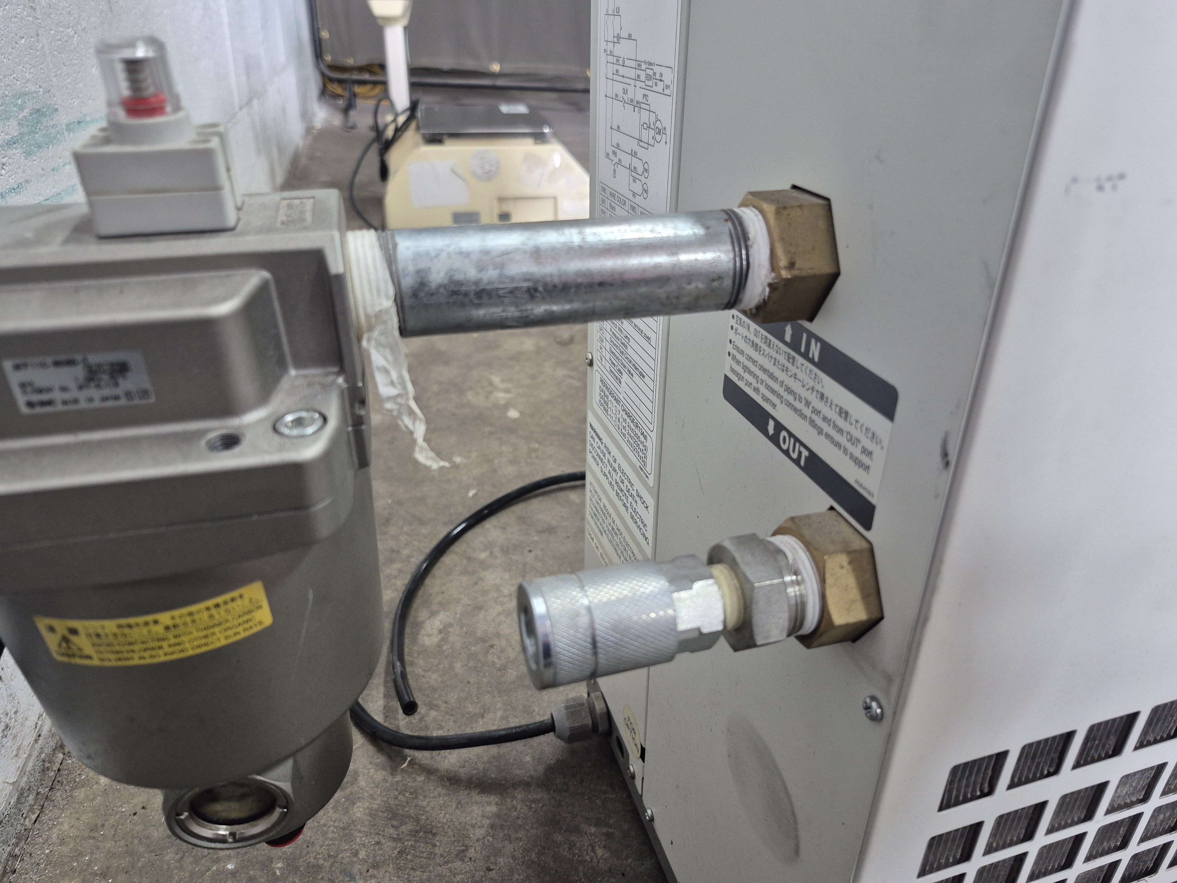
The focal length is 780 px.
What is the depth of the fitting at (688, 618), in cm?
21.0
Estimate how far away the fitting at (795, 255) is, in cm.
22.2
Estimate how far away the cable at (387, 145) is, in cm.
168.0
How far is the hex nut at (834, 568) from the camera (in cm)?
22.3
